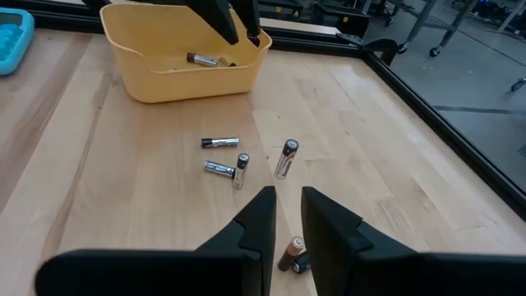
- the battery at pixel (291, 146) offset left or right of the fingertips: 0.6 inches right
- claw alignment to the yellow tray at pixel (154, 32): 6.8 inches left / 3.2 inches up
- fingertip plane to the battery at pixel (291, 146): 5.8 inches
- fingertips to the yellow tray along approach axis: 12.7 inches
